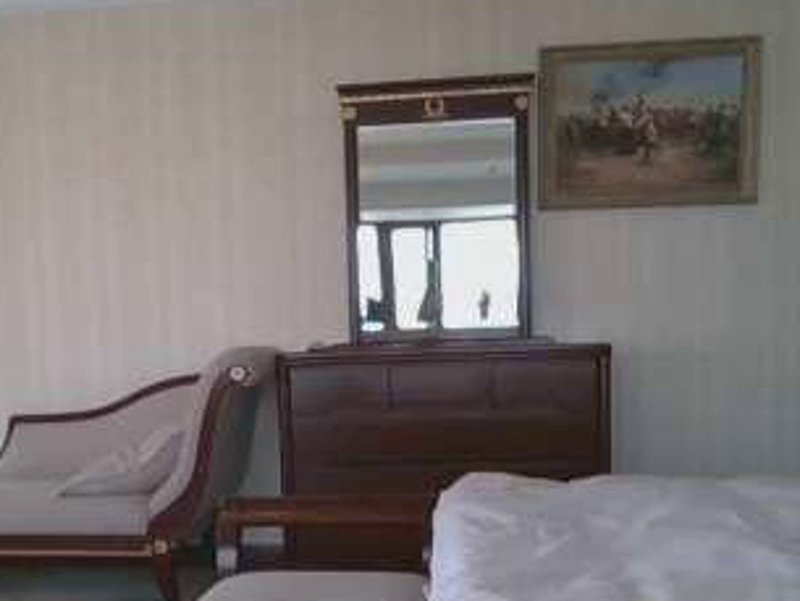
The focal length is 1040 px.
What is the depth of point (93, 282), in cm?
390.5
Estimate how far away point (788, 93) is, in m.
3.58
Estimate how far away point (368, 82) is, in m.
3.73
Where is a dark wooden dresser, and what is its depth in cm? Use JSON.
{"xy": [381, 415], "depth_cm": 341.5}
